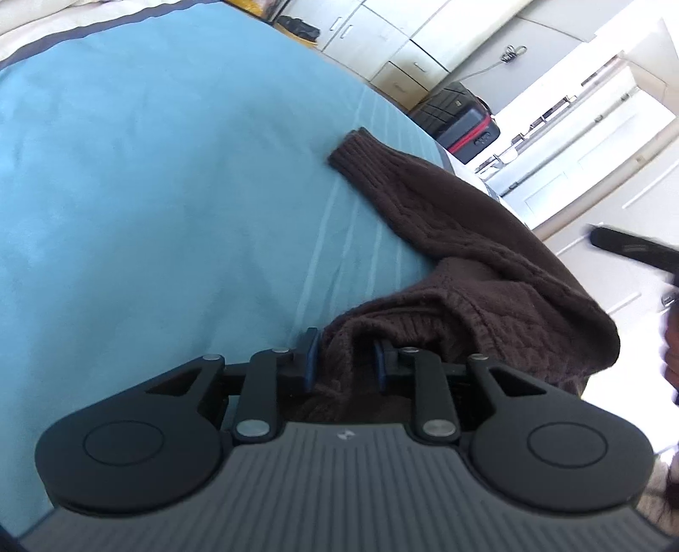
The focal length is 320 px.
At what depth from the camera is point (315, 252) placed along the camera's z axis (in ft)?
0.720

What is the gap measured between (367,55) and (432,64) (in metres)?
0.419

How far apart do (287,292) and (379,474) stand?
0.472 ft

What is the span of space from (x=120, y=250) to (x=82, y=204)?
0.038 metres

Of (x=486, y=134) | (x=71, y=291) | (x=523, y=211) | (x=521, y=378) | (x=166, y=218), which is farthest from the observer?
(x=523, y=211)

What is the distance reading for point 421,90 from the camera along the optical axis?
177.5cm

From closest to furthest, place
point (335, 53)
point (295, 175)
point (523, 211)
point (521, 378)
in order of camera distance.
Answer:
point (521, 378) < point (295, 175) < point (335, 53) < point (523, 211)

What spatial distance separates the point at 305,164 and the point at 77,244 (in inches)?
7.66

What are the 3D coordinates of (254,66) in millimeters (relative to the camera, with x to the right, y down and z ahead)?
(-105, -237, 314)

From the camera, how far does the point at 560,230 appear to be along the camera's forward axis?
6.182ft

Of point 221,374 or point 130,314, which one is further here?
point 130,314

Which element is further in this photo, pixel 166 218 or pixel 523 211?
pixel 523 211

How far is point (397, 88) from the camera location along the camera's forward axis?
5.742 ft

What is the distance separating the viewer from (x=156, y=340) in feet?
0.428

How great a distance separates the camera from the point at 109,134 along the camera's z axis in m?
0.156

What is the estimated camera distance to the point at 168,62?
0.226m

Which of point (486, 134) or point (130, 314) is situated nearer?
point (130, 314)

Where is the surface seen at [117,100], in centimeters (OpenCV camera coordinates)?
(-17.1, -12.6, 17.2)

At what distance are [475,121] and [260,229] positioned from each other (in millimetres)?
1186

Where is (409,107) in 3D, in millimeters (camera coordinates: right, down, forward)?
(427, -1045, 1876)

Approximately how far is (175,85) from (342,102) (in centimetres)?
24.3

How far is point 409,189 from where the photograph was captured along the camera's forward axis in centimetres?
27.0

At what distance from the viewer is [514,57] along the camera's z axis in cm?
128.0
